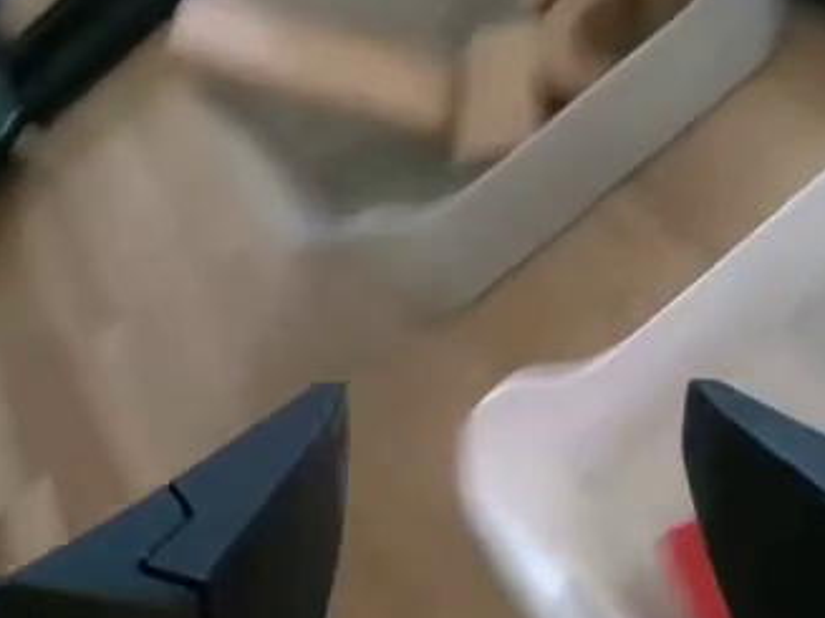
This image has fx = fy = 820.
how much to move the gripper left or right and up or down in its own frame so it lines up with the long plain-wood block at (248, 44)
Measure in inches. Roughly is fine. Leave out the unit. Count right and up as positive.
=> (-3, 1)
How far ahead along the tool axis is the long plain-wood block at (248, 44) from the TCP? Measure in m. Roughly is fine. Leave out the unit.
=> 0.23
